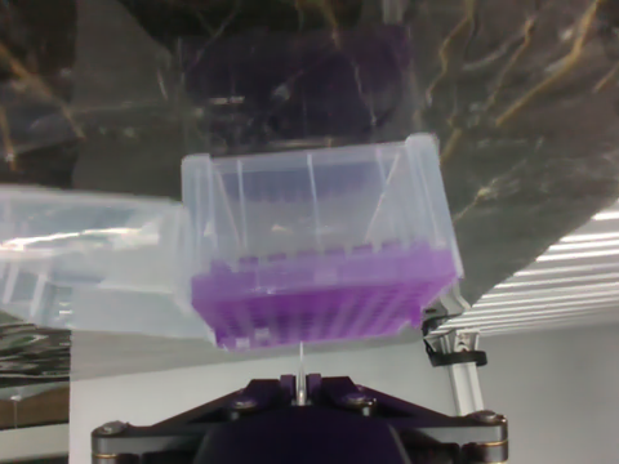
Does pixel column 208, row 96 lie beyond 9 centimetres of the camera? Yes
